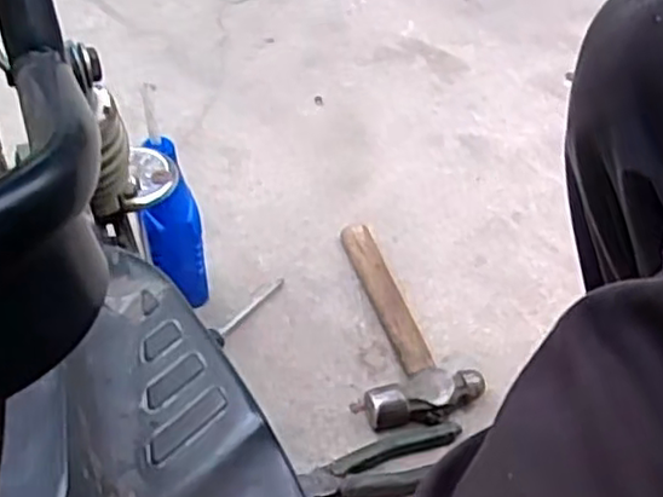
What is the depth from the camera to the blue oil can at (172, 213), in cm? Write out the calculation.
Edge pixels: (156, 139), (193, 307)
True span across the view ~ 16.3 cm
Span in pixels = sqrt((193 - 156)**2 + (307 - 139)**2) = 172 px
Focal length ~ 780 px
Distance from the camera = focal length * true span / span in pixels = 780 * 16.3 / 172 = 73.9 cm
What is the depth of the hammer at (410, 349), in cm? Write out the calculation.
Edge pixels: (342, 231), (473, 402)
True span across the view ~ 21.5 cm
Span in pixels = sqrt((473 - 342)**2 + (402 - 231)**2) = 215 px
Distance from the camera = focal length * true span / span in pixels = 780 * 21.5 / 215 = 78.0 cm
